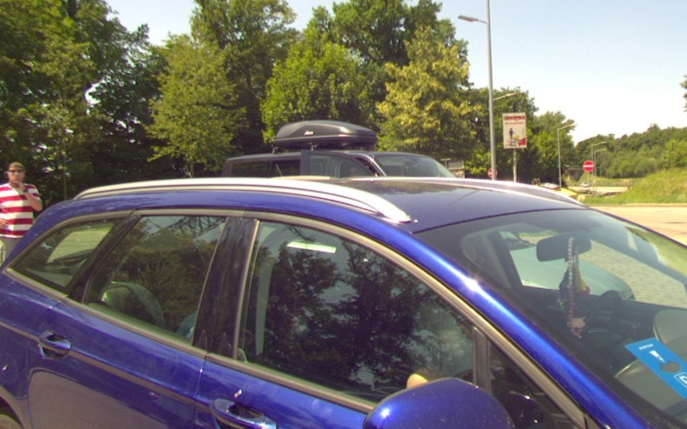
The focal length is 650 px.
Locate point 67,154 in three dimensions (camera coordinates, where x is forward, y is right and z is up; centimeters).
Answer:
(3073, -1246, 271)

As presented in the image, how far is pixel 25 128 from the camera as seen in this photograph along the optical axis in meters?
29.9

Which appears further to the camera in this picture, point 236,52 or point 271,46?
point 271,46

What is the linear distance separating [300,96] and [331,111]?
1834 mm

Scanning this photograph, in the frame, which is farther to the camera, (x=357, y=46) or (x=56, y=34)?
(x=357, y=46)

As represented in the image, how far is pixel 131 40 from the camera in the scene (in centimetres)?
4324

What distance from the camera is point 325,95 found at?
3917cm

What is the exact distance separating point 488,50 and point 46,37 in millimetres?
19845

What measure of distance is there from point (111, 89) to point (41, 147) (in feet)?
31.0

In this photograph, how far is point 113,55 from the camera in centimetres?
4535

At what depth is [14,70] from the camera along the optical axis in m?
27.0

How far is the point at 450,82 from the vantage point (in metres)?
25.0

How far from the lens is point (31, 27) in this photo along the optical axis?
3205 cm

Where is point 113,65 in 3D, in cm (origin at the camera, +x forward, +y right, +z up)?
(4152, -1425, 904)

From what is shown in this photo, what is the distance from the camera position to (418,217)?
2.57 m

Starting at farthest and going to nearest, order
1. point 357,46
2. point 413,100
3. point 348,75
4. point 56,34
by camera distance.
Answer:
1. point 357,46
2. point 348,75
3. point 56,34
4. point 413,100

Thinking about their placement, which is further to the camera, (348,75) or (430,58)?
(348,75)

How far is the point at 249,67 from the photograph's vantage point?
50377 millimetres

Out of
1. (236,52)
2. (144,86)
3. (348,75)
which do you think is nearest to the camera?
(348,75)

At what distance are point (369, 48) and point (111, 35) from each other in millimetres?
36939

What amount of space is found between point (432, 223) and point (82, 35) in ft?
124

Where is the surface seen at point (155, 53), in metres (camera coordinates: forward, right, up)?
(48.28, -13.58, 11.42)

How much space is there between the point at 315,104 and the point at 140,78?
13.2 m
